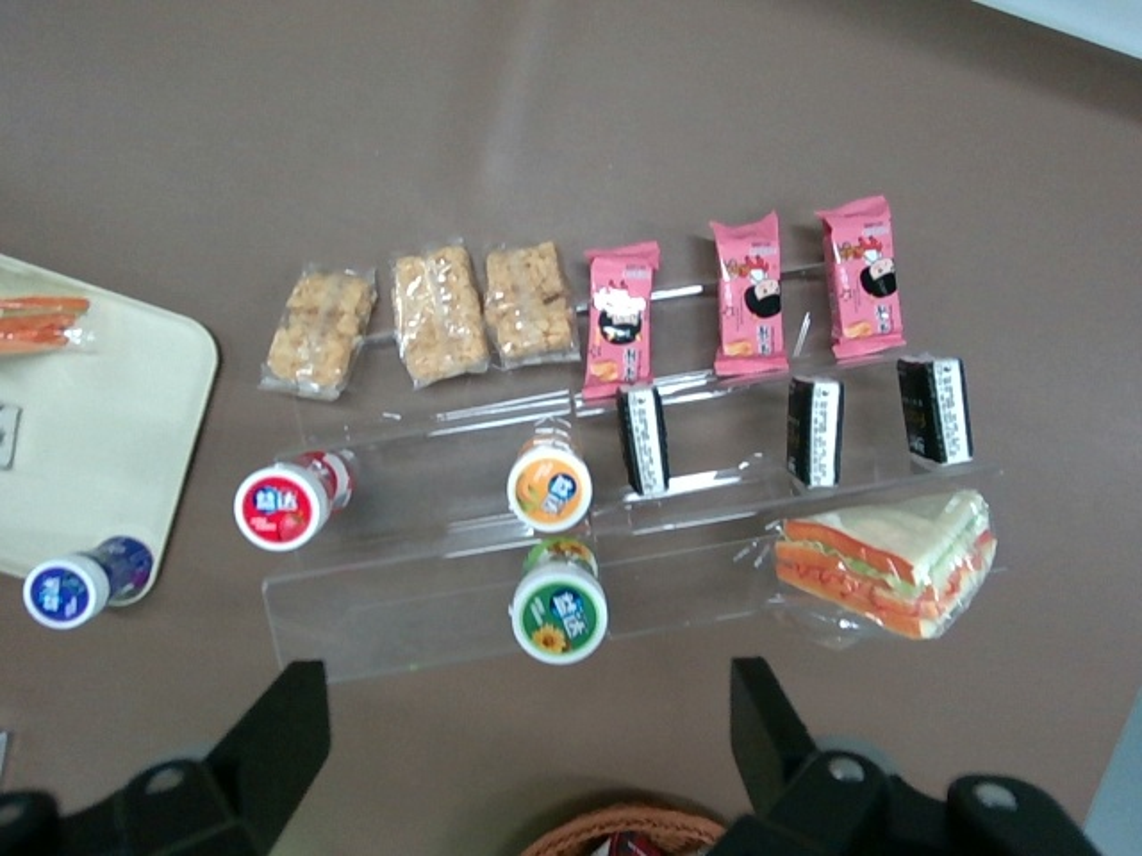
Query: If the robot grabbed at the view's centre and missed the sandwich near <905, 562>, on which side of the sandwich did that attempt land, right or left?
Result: left
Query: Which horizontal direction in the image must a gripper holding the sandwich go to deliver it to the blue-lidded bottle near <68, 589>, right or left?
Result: left
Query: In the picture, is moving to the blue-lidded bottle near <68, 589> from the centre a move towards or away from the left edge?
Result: towards
